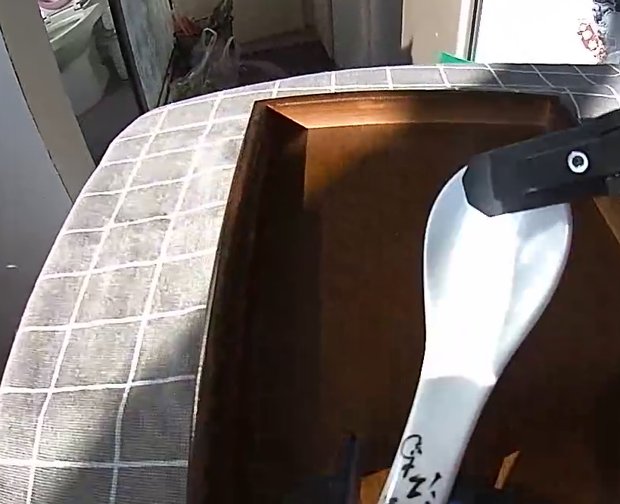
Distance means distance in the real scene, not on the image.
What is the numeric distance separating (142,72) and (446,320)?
4.492 ft

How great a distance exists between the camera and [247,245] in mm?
186

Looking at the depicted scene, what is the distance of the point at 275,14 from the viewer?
6.131ft

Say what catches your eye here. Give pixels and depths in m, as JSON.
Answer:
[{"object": "brown wooden tray", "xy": [325, 281], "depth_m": 0.179}, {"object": "grey checked tablecloth", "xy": [98, 320], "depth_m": 0.194}, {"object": "white ceramic spoon", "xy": [493, 297], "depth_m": 0.110}]

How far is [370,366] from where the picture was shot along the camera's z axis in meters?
0.150

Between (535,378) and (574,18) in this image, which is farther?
(574,18)

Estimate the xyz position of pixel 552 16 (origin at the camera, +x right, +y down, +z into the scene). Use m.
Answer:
(0.431, -0.479, 0.727)

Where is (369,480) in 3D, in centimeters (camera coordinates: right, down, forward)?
(1.6, 6.7, 12.4)

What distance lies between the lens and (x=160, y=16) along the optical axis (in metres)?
1.543

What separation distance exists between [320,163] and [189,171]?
8.2cm

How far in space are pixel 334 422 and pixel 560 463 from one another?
7.3cm

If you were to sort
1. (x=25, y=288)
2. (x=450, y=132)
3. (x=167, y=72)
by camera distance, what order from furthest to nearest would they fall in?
(x=167, y=72) → (x=25, y=288) → (x=450, y=132)

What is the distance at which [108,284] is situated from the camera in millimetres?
209

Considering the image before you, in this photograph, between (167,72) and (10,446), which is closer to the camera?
(10,446)

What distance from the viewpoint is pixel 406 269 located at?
0.586 feet

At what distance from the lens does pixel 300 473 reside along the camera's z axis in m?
0.127

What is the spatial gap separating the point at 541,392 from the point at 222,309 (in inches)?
4.33

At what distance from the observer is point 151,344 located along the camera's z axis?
180 mm
